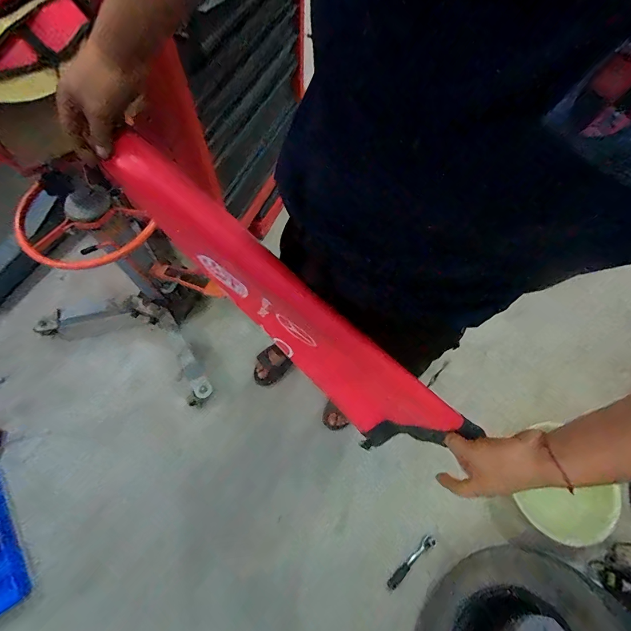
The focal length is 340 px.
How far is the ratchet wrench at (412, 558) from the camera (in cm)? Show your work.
Opposite edges: (433, 536), (387, 587)
Actual size across the line of sight ≈ 22.5 cm
Size in pixels = √((433 − 387)² + (587 − 536)²) = 69 px
Distance from the camera = focal length × actual size ÷ size in pixels = 340 × 22.5 ÷ 69 = 110.9 cm
